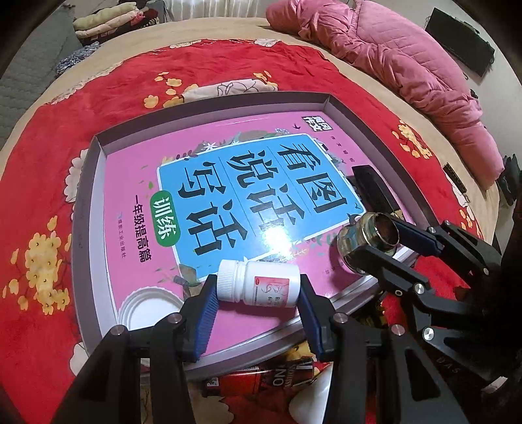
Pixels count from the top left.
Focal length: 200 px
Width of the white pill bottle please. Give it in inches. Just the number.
1.0
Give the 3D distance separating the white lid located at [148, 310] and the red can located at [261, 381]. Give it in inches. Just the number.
3.4
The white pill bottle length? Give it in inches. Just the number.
1.8
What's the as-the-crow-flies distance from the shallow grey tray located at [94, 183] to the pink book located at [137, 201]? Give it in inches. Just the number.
2.2
